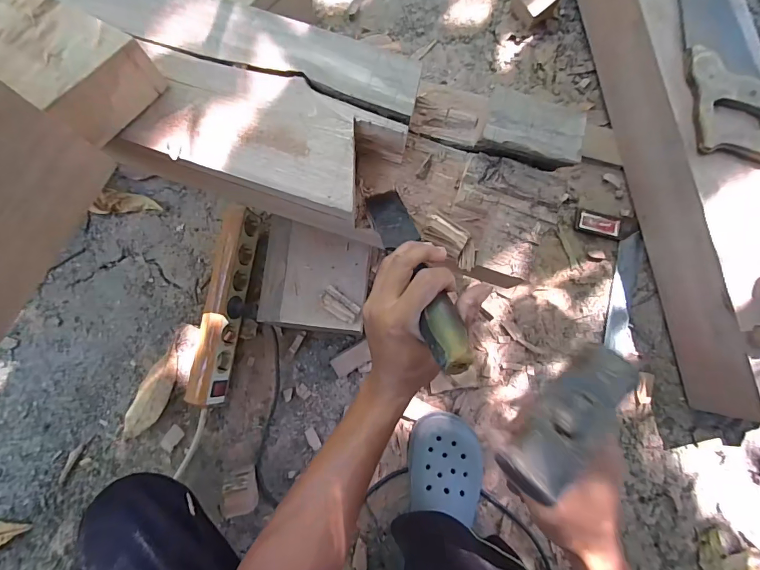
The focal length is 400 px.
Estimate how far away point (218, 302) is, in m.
0.638
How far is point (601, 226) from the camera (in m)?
0.715
